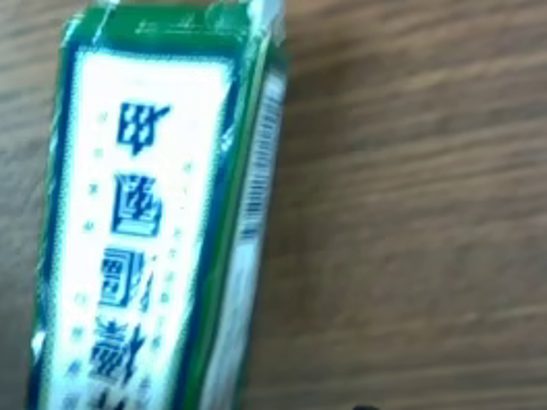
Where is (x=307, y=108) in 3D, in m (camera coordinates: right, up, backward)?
(0.005, 0.017, -0.124)

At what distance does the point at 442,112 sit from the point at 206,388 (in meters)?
0.063

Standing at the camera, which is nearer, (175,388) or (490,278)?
(175,388)

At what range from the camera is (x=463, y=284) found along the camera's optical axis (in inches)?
4.95

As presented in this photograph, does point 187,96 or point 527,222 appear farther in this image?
point 527,222

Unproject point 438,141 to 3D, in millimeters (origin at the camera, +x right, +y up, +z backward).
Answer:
(27, 11, -124)

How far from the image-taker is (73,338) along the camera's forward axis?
0.093 meters

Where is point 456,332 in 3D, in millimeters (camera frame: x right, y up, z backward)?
(30, -22, -126)

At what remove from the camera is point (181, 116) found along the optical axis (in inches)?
3.47

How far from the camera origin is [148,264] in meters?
0.090

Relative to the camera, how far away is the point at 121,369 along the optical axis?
9.2 centimetres

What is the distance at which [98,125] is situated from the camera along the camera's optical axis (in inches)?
3.49

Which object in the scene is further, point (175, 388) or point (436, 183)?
point (436, 183)

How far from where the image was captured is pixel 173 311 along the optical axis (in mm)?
91

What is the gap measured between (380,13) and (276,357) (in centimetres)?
6.4

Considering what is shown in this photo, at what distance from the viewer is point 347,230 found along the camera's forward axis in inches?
4.95

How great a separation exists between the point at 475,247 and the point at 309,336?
0.032 m

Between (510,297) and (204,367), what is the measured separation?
0.059 m

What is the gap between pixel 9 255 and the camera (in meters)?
0.128
